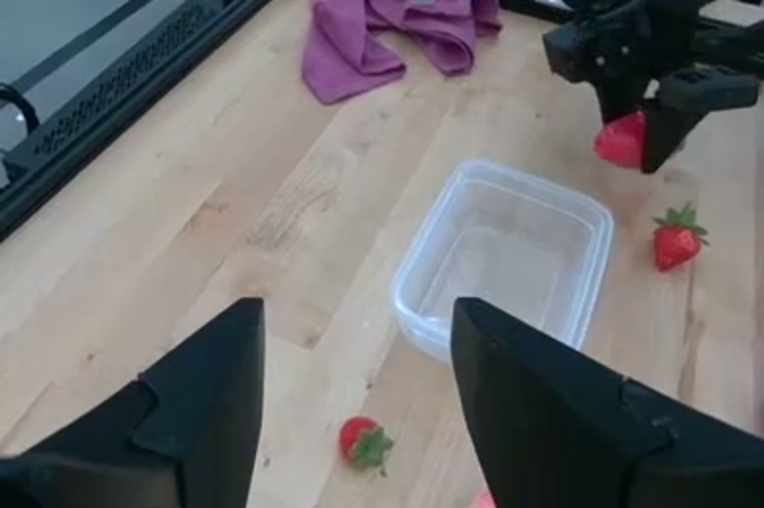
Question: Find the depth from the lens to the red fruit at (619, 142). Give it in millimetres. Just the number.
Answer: 525

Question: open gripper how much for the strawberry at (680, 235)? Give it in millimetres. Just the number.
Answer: 34

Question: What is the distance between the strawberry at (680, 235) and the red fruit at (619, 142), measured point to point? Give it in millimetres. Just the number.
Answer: 90

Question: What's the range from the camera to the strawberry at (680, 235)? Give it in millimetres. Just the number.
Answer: 485

